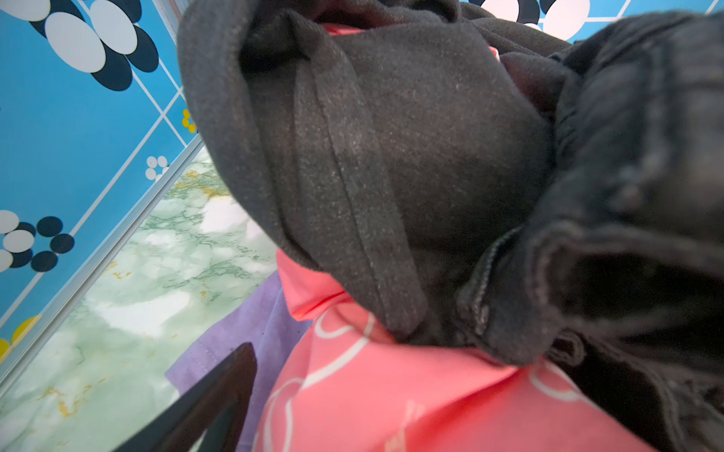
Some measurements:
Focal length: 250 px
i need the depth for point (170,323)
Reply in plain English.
Point (170,323) appears at a camera distance of 17.4 cm.

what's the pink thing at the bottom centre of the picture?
a piece of patterned fabric

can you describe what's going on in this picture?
a close-up of a heap of fabric, with dark grey and black clothing on top of a pink patterned cloth and a bit of purple cloth beside it. the pile rests on a green and white marbled surface next to a blue wall decorated with flower shapes. a dark, blurry object pokes in at the bottom edge.

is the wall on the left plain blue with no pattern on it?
no, the blue wall has flower-like clusters of ovals and pale lines on it.

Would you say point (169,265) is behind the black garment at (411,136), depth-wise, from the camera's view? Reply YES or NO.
YES.

